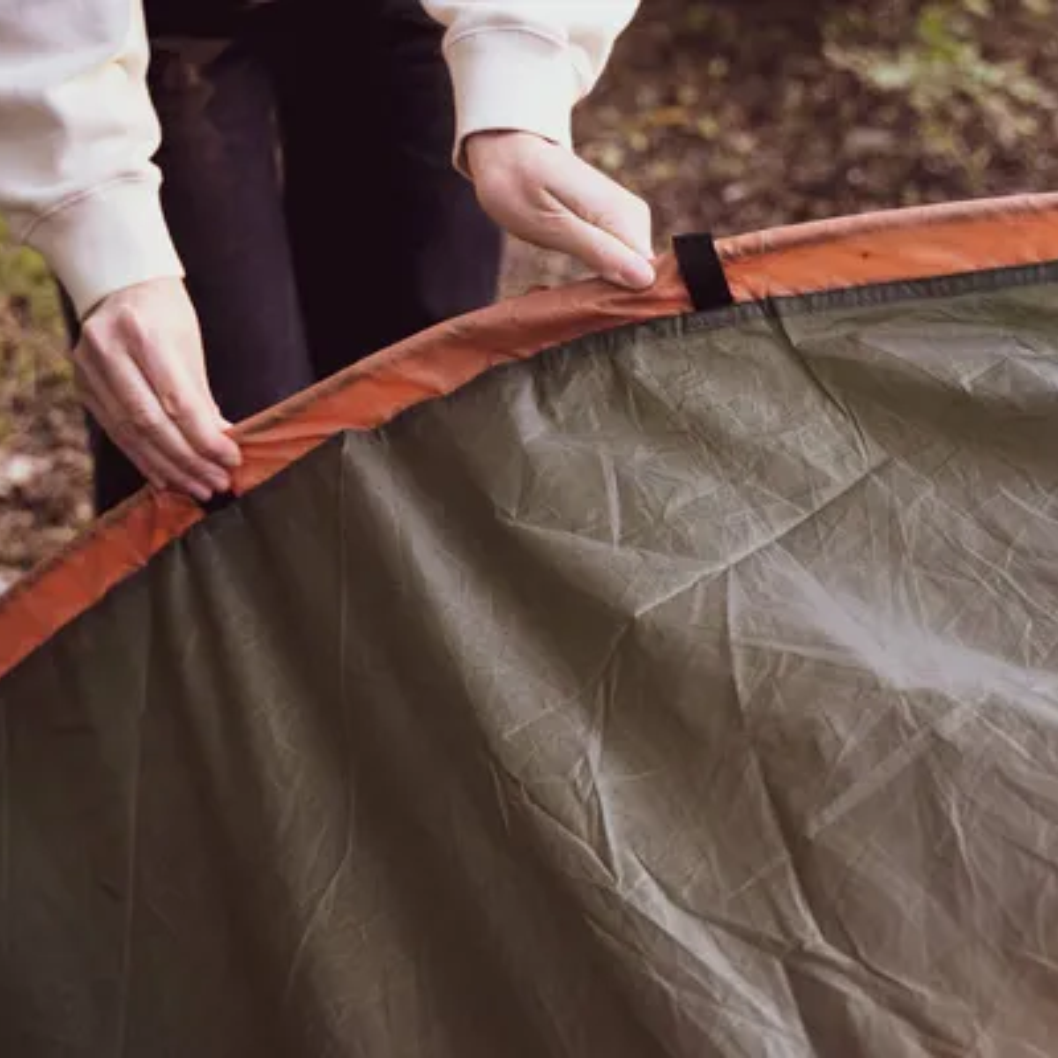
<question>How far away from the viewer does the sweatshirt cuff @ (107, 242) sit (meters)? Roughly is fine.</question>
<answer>1.54 meters.</answer>
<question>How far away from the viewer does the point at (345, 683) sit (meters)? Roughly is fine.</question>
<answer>1.52 meters.</answer>
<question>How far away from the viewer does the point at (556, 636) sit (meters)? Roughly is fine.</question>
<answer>1.48 meters.</answer>
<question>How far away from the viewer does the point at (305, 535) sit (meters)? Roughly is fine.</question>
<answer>1.57 meters.</answer>
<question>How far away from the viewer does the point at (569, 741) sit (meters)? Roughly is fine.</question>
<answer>1.43 meters.</answer>
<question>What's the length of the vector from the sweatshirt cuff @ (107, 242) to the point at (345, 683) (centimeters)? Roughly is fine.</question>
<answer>34 centimeters.</answer>
